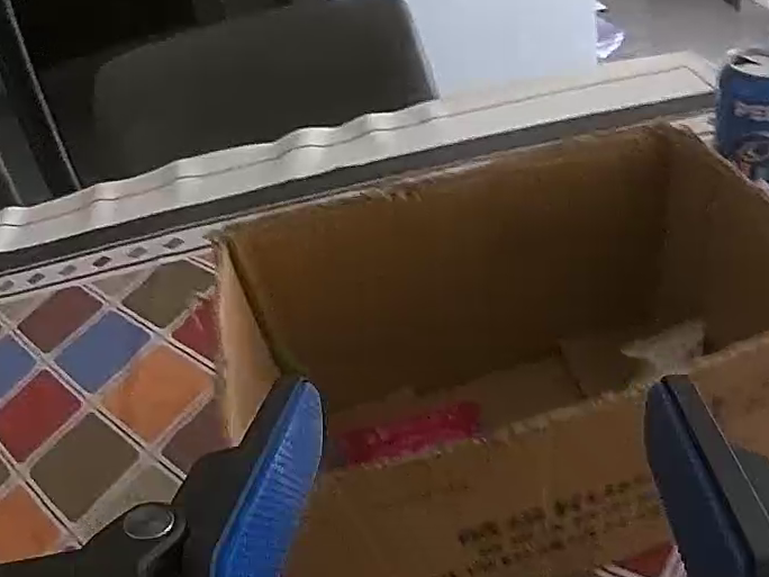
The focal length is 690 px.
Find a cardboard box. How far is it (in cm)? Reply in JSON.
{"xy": [499, 282], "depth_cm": 36.5}
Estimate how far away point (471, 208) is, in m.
0.333
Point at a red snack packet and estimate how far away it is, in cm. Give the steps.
Location: (406, 430)
Edges: (344, 453), (480, 416)
Size in the image = √((480 − 344)² + (453 − 416)²) = 141 px
Physical size ≈ 7.7 cm
Distance from the camera = focal length × physical size / size in the image = 690 × 7.7 / 141 = 37.7 cm
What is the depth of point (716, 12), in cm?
277.1
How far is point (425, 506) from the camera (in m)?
0.216
